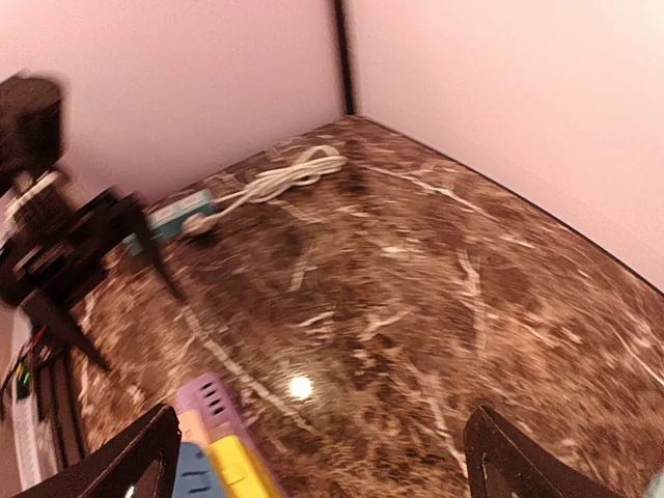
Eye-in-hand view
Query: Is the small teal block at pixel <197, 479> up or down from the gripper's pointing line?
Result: down
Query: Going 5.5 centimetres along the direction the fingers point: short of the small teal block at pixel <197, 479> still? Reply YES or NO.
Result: NO
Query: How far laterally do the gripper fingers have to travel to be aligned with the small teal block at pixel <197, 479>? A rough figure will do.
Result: left 0.08 metres
